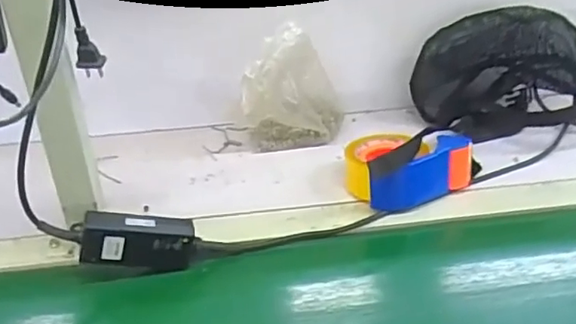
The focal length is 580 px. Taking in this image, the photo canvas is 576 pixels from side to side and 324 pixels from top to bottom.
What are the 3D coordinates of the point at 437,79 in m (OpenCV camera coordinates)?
(0.229, -0.127, 0.895)

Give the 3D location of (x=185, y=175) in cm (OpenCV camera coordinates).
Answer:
(-14.2, 1.9, 80.9)

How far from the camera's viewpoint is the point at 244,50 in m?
1.011

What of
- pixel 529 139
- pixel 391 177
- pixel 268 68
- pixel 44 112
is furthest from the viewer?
pixel 529 139

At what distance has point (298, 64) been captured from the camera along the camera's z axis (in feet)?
2.617

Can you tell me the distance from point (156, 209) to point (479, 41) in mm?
524

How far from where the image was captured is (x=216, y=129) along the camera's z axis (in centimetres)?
92.9

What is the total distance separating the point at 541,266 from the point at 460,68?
14.29 inches

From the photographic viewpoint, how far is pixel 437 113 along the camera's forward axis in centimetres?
89.9

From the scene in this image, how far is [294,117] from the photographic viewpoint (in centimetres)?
82.1

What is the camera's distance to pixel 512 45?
0.847m

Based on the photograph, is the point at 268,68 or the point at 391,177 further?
the point at 268,68

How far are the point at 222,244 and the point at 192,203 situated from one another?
0.105 m

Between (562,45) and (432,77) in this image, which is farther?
(432,77)

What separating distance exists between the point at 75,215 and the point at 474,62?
60.8 cm

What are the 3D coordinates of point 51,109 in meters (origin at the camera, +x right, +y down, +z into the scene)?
(-0.231, -0.051, 0.571)

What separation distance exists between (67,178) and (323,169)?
1.144ft

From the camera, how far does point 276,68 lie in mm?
784

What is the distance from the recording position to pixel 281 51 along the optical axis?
2.579ft

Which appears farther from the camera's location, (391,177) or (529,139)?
(529,139)

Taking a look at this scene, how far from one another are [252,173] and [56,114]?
0.299 meters

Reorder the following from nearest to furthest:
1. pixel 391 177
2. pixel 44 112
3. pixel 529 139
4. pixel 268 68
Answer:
pixel 44 112, pixel 391 177, pixel 268 68, pixel 529 139

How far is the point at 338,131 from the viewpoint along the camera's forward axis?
2.942 feet
